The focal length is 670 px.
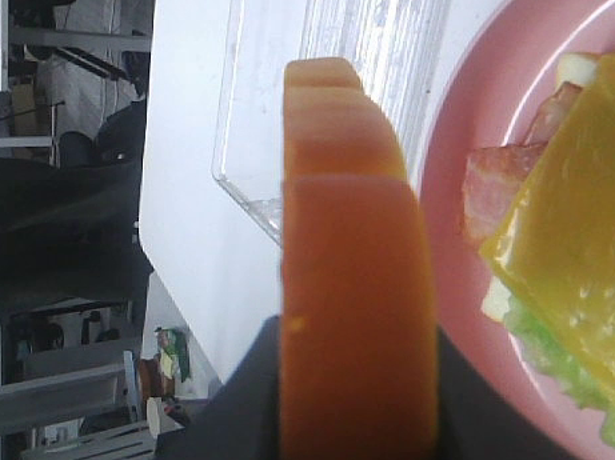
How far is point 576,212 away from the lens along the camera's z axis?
0.684 feet

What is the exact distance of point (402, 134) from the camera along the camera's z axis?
13.44 inches

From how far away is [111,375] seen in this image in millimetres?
1579

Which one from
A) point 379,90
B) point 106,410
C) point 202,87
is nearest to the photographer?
point 379,90

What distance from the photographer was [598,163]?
8.00 inches

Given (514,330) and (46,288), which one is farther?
(46,288)

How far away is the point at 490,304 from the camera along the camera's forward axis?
258mm

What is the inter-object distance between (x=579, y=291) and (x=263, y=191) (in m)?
0.247

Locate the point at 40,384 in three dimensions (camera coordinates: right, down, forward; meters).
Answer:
(-0.555, 0.321, 1.453)

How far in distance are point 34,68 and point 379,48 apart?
15.337ft

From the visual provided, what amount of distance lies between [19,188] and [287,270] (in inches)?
69.17

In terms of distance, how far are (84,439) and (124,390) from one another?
24.6 cm

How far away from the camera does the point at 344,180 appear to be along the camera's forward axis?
3.54 inches

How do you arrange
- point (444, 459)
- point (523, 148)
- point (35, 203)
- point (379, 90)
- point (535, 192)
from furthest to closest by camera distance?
point (35, 203)
point (379, 90)
point (523, 148)
point (535, 192)
point (444, 459)

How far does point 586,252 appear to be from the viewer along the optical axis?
0.208 meters

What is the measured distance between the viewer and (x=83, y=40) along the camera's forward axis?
2.213m

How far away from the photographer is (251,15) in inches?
16.02

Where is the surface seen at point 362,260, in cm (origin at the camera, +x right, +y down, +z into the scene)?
(0.7, 0.4, 8.2)

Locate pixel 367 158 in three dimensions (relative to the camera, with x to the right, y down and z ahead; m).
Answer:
(0.009, -0.011, 0.099)

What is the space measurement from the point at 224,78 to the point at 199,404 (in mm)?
832

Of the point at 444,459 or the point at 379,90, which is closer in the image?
the point at 444,459

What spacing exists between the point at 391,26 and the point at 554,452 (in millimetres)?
297

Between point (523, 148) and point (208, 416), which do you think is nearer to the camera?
point (208, 416)
